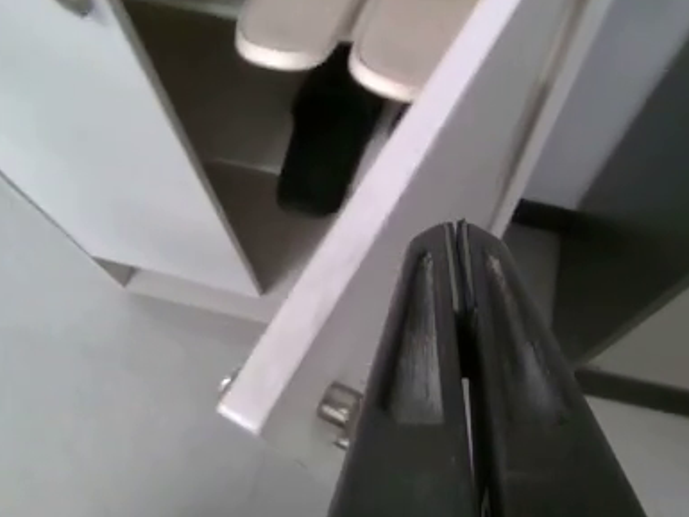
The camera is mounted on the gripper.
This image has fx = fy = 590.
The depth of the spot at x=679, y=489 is 915 millimeters.
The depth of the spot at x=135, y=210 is 718 millimeters.
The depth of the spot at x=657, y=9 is 627 millimeters.
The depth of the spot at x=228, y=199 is 959 millimeters.
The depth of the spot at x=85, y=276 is 1109 millimeters.
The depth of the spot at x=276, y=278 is 913 millimeters.
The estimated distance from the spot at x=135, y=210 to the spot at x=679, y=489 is 939 millimeters.
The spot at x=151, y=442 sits 1004 millimeters from the camera.
